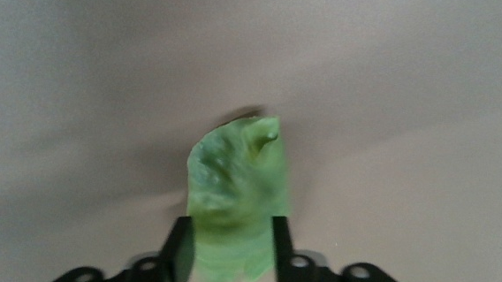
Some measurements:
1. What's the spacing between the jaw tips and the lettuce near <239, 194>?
Looks like 0.7 in.
